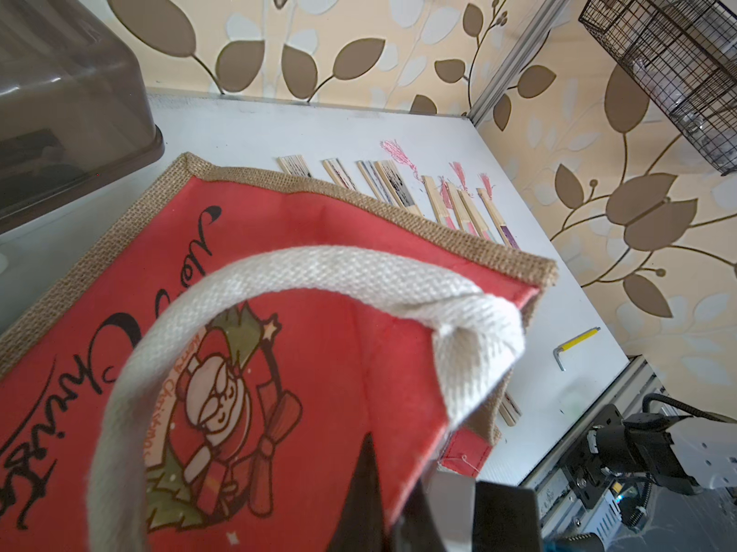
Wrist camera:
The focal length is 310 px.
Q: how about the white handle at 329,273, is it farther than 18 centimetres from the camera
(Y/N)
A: N
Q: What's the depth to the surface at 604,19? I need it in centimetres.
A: Looks like 55.0 centimetres.
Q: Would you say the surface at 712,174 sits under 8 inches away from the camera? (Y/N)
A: N
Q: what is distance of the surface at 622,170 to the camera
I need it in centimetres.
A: About 63.3 centimetres from the camera.
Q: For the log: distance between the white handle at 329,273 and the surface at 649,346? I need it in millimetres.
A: Just about 861 millimetres.
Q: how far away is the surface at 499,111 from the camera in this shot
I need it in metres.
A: Close to 0.846 metres.
